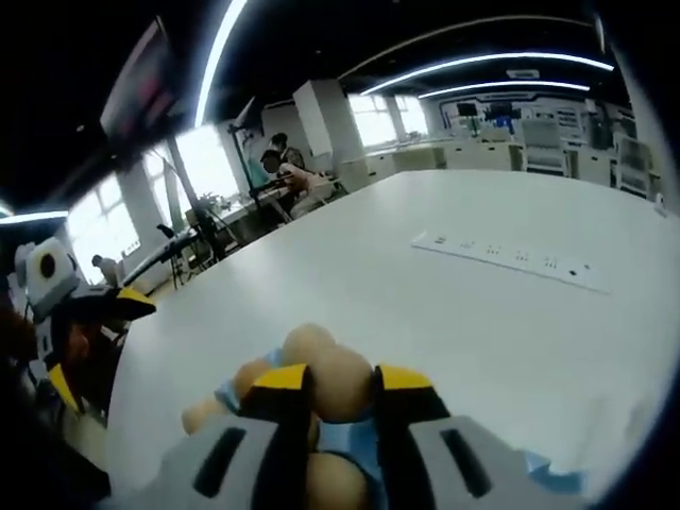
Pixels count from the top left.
Point x=391, y=142 appears at a camera distance of five hundred five centimetres.
Relative to point x=451, y=241, point x=455, y=91 is further back by three hundred ninety-four centimetres.
From the viewpoint, point x=339, y=146 is farther than point x=459, y=367 by approximately three hundred fifty-six centimetres.
For point x=214, y=133 versus point x=515, y=149, the deeper object is point x=214, y=133.
